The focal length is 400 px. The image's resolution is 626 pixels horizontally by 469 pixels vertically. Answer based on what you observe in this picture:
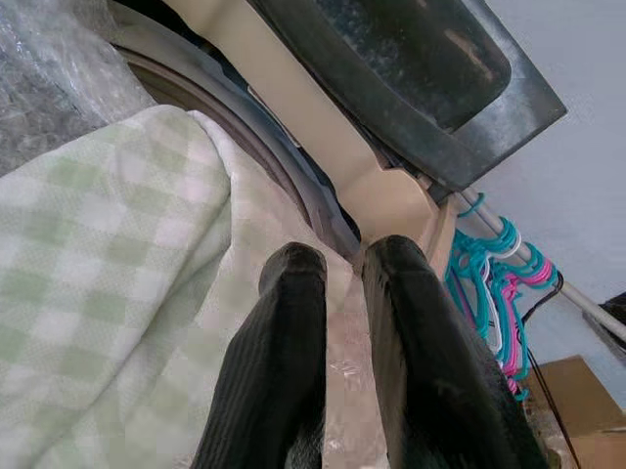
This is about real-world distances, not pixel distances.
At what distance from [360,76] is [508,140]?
0.160 metres

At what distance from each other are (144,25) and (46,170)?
1.237 ft

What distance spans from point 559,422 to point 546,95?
56.2 centimetres

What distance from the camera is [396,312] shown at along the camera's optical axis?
6.7cm

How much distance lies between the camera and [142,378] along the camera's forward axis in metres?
0.139

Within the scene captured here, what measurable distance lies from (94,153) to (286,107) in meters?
0.338

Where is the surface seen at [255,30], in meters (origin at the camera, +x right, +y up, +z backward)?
(-0.066, 0.216, -0.426)

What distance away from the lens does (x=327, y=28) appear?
39.9 cm

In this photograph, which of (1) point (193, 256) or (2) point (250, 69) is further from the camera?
(2) point (250, 69)

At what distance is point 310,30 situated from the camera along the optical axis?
40.5 cm

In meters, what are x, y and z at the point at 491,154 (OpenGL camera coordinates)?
(0.174, 0.074, -0.391)

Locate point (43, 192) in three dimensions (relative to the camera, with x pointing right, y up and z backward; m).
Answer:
(-0.093, 0.012, -0.132)

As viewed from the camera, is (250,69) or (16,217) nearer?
(16,217)

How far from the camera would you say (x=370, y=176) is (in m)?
0.433

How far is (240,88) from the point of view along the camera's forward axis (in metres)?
0.479

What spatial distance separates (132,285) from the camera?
14.2cm

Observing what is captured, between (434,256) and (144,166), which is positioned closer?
(144,166)

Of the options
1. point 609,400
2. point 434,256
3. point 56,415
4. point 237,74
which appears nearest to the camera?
point 56,415

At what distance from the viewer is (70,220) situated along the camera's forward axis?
138 mm

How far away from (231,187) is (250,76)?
1.110ft

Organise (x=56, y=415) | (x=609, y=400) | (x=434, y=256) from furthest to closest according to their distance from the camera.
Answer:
1. (x=609, y=400)
2. (x=434, y=256)
3. (x=56, y=415)

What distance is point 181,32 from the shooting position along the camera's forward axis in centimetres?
46.4

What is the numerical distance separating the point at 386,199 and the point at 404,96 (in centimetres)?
10.7
